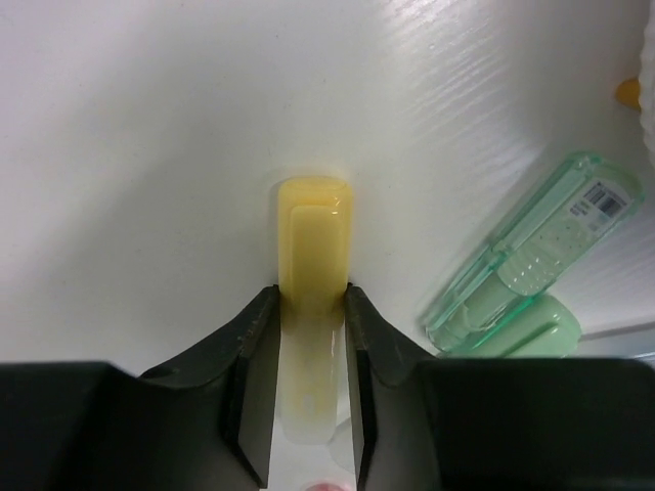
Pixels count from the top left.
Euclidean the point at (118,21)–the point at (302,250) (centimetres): 8.2
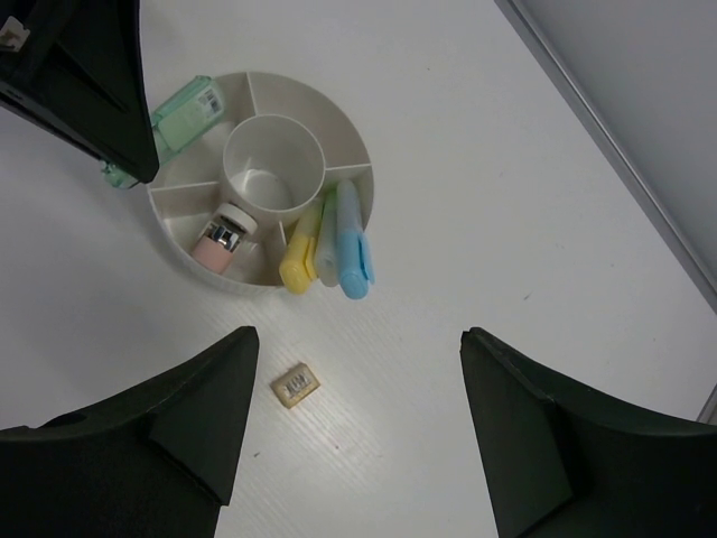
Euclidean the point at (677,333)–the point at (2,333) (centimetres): 67.2
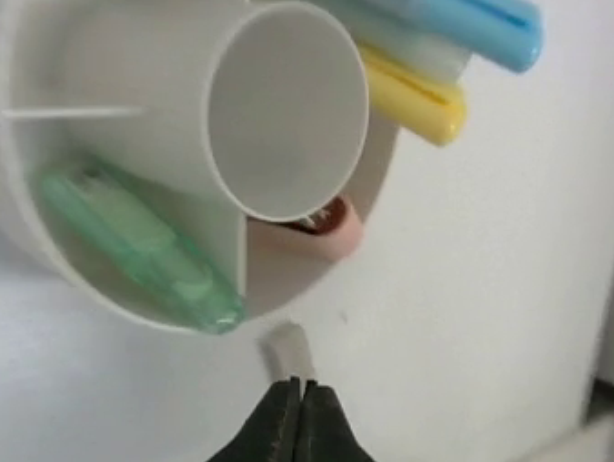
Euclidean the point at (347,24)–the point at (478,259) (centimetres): 29.0
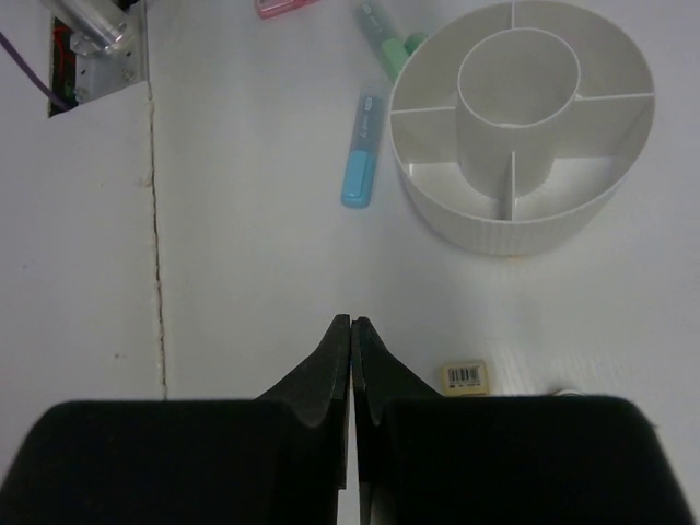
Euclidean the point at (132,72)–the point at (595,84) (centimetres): 44.7
